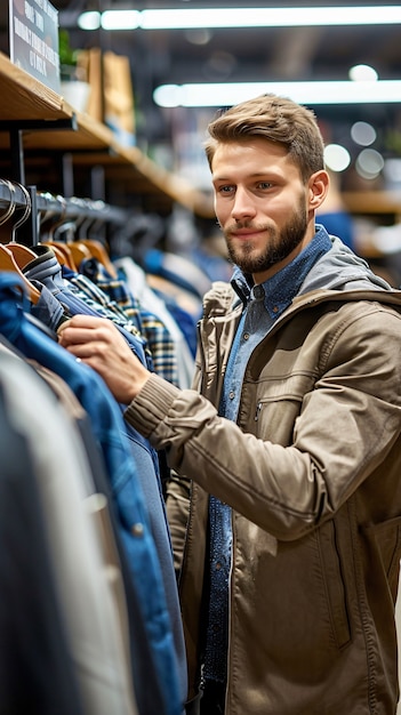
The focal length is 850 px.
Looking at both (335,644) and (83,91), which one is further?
(83,91)

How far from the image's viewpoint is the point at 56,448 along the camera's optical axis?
867mm

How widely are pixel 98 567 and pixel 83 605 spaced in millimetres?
46

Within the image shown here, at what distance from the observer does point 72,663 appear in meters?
0.83

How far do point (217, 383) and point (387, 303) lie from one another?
16.2 inches

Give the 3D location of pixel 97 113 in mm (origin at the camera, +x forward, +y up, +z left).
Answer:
(2959, 846, 357)

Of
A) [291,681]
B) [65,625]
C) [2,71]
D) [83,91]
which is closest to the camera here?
[65,625]

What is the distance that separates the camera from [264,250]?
5.52 ft

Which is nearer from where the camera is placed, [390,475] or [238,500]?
[238,500]

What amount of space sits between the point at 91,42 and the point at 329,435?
96.1 inches

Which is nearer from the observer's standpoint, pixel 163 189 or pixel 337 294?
pixel 337 294

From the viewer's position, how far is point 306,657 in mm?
1604

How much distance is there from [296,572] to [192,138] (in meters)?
5.92

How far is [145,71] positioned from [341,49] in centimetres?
340

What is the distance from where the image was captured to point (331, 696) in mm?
1604

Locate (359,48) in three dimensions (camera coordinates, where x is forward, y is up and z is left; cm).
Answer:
(761, 276, -142)

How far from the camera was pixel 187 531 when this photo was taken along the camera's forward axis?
71.1 inches

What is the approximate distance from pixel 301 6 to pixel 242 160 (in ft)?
7.44

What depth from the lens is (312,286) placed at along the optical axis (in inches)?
65.0

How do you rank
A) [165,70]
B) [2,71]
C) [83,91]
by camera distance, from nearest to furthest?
[2,71] < [83,91] < [165,70]

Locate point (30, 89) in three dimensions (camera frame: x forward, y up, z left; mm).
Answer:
(1525, 479, 304)

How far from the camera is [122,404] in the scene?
4.57 feet

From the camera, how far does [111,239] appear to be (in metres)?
3.28
